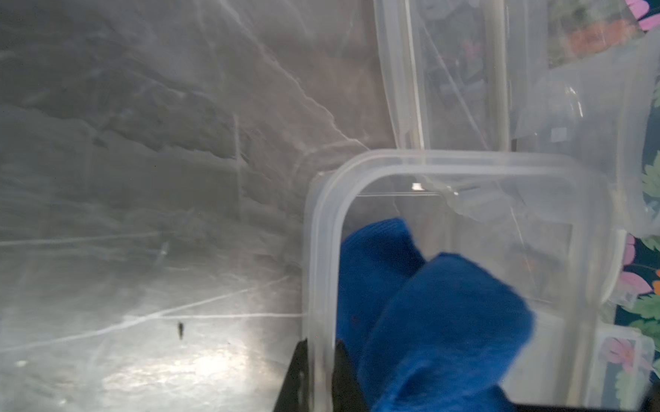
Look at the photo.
### How far is the surface at (211, 151) from me, looking through this camera? Answer in centimeters.
12.0 centimetres or so.

### How far does the surface at (459, 106) lie from the point of view of this shot? Answer in centimeters.
Somewhere near 19.9 centimetres.

### depth from camera for the surface at (248, 74)
Answer in centimeters.
Around 12.6 centimetres.

### Looking at this photo, what's the depth of the surface at (111, 229)? Answer in centimeters.
Depth: 10.4 centimetres.

### Does the camera see the surface at (219, 337) from a shorter distance than the surface at (83, 143)?
No.

